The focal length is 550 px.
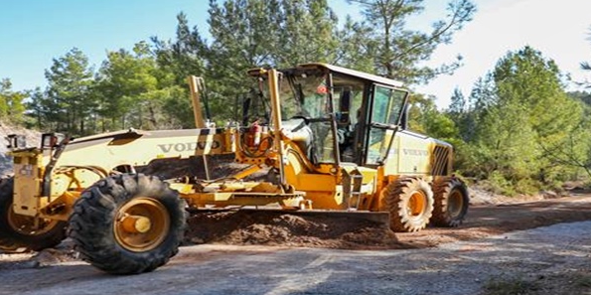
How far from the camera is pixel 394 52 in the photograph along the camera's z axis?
22.2m

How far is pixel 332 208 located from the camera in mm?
9240

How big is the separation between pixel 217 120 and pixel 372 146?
36.7 ft

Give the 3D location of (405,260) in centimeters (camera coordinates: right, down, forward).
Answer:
(144, 148, 716)

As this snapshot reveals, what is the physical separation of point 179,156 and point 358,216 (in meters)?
2.92

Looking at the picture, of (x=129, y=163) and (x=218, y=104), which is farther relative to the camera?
(x=218, y=104)

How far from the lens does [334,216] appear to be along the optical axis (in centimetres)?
870

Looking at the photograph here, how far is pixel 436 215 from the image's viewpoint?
36.7 feet

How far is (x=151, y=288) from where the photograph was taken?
5370 mm

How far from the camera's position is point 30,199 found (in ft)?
21.0

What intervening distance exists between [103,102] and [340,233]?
34.3m

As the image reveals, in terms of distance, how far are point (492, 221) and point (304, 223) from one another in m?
5.69

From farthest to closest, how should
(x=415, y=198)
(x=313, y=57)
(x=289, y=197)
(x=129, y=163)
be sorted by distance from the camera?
1. (x=313, y=57)
2. (x=415, y=198)
3. (x=289, y=197)
4. (x=129, y=163)

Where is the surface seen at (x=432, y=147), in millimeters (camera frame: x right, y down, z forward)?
(2965, 2, 11925)

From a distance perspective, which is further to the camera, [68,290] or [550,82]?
[550,82]

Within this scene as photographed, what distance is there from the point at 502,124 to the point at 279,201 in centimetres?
1802

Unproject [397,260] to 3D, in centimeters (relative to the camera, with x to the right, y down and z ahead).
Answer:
(134, 148, 716)

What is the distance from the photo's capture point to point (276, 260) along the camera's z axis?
6937 mm

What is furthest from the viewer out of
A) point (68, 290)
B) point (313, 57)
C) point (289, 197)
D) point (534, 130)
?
point (534, 130)

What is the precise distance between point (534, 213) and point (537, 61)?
58.3ft

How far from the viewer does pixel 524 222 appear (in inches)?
464

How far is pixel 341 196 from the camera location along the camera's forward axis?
930 centimetres

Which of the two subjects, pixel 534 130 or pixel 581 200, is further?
pixel 534 130
